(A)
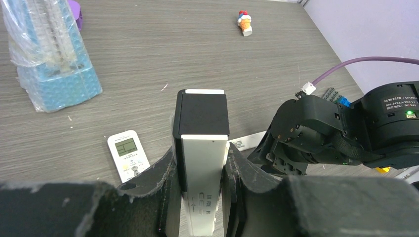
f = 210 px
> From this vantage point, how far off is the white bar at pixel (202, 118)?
0.088 metres
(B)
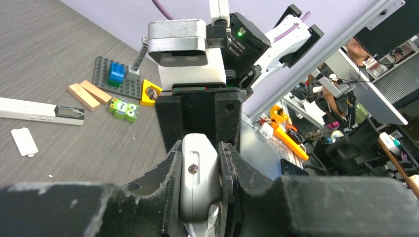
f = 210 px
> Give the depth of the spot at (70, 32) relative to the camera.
0.623 metres
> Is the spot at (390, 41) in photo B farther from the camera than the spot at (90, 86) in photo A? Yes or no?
yes
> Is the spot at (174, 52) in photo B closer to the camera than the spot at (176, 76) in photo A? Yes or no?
yes
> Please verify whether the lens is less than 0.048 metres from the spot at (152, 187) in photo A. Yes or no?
no
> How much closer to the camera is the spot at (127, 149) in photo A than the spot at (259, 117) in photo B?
0.565 metres
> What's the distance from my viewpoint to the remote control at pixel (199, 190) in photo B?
0.101 metres
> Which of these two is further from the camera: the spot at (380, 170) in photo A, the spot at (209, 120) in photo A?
the spot at (380, 170) in photo A
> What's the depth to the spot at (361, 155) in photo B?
2.701 metres
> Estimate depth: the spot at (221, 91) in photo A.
0.101 metres
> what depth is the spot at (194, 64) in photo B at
0.177 metres
